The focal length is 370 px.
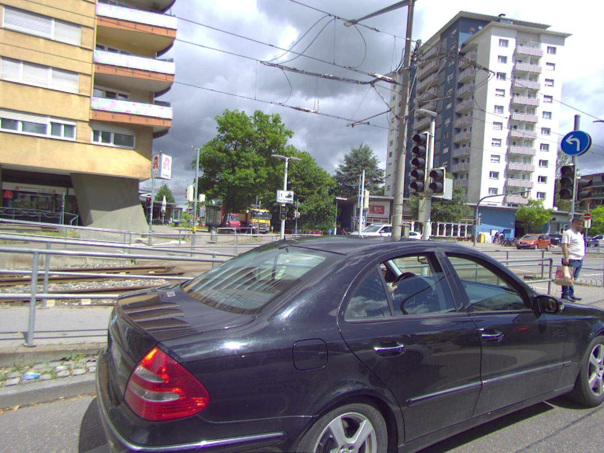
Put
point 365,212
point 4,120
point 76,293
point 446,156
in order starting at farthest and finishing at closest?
point 446,156 → point 365,212 → point 4,120 → point 76,293

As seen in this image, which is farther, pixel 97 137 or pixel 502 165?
pixel 502 165

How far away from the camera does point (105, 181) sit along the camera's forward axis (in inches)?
945

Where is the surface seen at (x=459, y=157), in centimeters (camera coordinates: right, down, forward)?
(2991, -1258, 7271)

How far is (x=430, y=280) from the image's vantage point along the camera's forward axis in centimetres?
386

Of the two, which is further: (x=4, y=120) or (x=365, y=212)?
(x=365, y=212)

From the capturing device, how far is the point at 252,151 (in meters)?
31.4

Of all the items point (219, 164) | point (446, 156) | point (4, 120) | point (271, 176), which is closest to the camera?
point (4, 120)

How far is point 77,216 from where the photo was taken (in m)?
25.8

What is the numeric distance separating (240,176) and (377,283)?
1020 inches

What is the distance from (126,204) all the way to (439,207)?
3919 centimetres

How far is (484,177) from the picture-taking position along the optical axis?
6679 cm

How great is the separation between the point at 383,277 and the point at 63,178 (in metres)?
27.8

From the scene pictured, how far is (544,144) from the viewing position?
6919 centimetres

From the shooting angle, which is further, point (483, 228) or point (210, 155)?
point (483, 228)

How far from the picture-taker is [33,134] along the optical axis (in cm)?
2093

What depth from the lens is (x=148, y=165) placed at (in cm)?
2421

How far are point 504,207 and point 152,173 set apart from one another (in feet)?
198

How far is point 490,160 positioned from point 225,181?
53.8m

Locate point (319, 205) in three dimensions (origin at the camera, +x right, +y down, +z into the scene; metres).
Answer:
(2.73, -3.25, 60.56)

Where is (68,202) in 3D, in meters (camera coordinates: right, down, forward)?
(-16.66, -1.67, 25.63)

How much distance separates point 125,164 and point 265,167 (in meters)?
11.1

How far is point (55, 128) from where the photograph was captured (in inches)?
858
